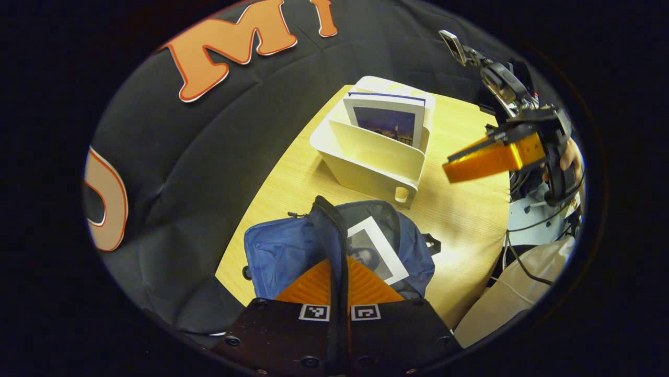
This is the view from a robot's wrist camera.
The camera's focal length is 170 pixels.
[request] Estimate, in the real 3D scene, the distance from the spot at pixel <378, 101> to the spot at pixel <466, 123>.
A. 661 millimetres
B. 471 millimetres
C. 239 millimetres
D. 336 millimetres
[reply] B
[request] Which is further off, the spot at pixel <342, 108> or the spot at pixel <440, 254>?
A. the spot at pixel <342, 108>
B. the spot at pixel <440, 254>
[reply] A
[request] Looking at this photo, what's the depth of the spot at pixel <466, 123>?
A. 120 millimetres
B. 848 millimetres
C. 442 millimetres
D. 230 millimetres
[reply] C
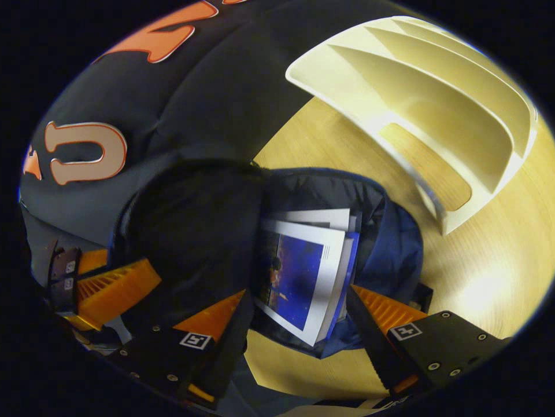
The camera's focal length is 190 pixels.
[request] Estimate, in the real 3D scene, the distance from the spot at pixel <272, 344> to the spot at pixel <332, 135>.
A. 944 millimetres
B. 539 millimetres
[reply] B
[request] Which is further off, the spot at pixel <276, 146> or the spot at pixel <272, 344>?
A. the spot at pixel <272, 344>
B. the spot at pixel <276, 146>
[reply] B
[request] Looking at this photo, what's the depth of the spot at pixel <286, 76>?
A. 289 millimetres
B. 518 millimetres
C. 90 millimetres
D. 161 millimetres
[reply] D
